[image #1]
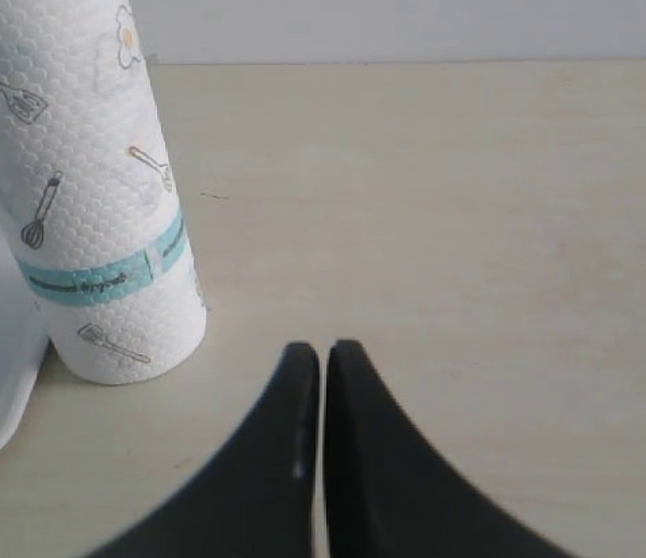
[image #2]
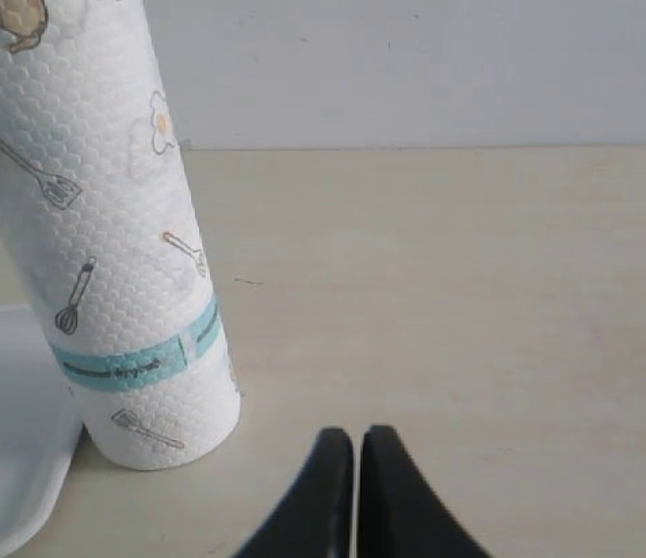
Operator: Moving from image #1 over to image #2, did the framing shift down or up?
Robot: up
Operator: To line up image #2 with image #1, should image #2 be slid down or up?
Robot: up
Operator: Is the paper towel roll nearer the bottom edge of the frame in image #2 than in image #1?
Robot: yes
